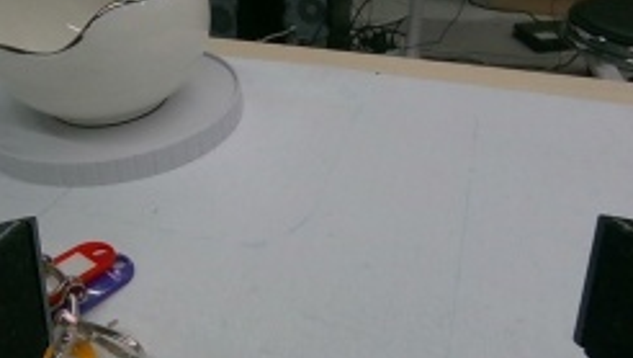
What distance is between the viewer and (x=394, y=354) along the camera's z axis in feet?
0.682

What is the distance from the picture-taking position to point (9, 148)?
0.298 m

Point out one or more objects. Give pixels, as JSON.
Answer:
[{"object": "white egg-shaped bowl", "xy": [83, 16]}]

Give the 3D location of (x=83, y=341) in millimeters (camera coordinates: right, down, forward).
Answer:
(-89, 62, 201)

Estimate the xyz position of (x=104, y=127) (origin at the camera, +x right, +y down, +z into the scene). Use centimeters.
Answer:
(-12.3, -3.0, 31.4)

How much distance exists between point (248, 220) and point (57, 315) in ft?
0.332

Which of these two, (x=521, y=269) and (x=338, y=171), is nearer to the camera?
(x=521, y=269)

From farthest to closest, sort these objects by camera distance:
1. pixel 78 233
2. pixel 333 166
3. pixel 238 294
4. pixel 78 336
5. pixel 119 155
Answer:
pixel 333 166 > pixel 119 155 > pixel 78 233 > pixel 238 294 > pixel 78 336

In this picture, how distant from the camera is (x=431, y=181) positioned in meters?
0.300

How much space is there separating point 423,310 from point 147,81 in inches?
7.18

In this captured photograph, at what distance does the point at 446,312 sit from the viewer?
22.6 cm

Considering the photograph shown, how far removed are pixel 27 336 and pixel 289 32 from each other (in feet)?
5.786

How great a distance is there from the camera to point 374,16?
2.411 m

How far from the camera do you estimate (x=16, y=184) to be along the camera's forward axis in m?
0.291

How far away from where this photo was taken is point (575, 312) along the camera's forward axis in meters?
0.227

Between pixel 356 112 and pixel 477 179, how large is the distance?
0.093 metres

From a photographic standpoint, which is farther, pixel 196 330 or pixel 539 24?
pixel 539 24

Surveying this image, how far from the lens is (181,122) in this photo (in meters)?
0.321
